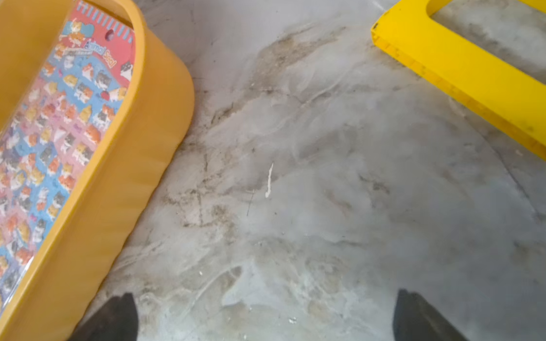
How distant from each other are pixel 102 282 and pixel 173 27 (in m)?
0.174

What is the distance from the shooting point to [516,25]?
0.154m

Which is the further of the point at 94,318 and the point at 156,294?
the point at 156,294

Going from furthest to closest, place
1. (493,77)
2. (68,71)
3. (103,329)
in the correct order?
(68,71), (493,77), (103,329)

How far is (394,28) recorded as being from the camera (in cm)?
15.9

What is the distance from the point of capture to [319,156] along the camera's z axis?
18.2cm

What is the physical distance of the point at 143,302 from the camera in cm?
21.2

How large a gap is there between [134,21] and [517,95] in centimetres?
18.1

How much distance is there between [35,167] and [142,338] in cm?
12.3

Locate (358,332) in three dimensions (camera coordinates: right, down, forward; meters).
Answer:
(0.040, 0.069, 0.165)

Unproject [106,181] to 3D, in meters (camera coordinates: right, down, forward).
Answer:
(-0.087, 0.005, 0.170)

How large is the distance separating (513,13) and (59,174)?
0.267 m

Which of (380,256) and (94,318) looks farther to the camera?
(380,256)

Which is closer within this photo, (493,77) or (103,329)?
(103,329)

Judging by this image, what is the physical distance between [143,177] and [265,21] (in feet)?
0.394

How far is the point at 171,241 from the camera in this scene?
0.691 ft

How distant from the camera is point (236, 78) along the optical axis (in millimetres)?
209

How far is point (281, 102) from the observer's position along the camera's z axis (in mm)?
195

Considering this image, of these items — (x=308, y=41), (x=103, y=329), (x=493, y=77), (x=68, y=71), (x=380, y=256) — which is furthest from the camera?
(x=68, y=71)

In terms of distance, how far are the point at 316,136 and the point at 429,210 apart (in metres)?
0.065

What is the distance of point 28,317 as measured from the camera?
0.173m

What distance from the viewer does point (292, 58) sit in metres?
0.196

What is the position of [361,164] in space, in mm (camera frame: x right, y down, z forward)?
(46, -4, 173)
